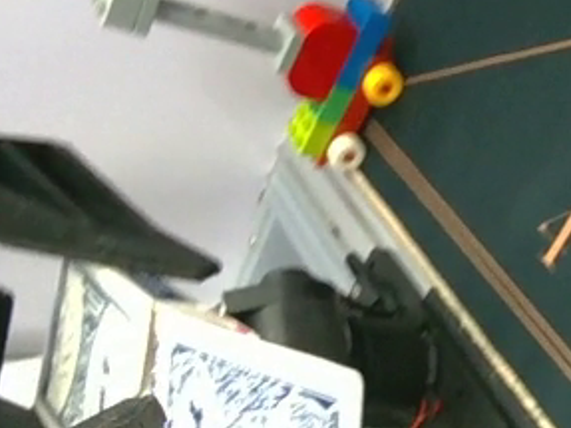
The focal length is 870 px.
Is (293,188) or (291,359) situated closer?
(291,359)

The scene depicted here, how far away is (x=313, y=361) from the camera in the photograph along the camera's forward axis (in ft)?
0.55

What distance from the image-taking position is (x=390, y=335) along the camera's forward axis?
55.3cm

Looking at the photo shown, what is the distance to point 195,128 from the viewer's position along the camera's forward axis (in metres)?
0.78

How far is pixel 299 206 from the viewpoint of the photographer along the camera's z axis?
2.539 ft

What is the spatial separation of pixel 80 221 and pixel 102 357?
0.132ft

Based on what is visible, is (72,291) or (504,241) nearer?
(72,291)

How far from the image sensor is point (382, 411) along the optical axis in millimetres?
554

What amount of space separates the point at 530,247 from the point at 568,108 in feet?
0.28

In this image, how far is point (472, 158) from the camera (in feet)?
1.90

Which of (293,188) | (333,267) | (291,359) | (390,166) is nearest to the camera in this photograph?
(291,359)

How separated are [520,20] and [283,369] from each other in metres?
0.44

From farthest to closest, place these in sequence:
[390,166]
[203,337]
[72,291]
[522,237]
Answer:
[390,166]
[522,237]
[72,291]
[203,337]

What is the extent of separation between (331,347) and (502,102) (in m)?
0.20

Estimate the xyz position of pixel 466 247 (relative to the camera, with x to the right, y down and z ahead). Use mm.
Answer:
(122, 23, 572)

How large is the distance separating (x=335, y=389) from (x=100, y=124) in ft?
2.02

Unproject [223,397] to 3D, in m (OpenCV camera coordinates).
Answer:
(-0.014, 0.042, 0.197)

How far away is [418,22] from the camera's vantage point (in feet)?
2.15

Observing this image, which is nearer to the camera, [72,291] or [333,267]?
[72,291]

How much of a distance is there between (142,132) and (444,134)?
27.8 cm

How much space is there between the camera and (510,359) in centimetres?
52.0

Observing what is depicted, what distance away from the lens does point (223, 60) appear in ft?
2.46

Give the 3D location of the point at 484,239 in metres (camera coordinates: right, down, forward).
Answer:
(0.131, 0.017, 0.556)
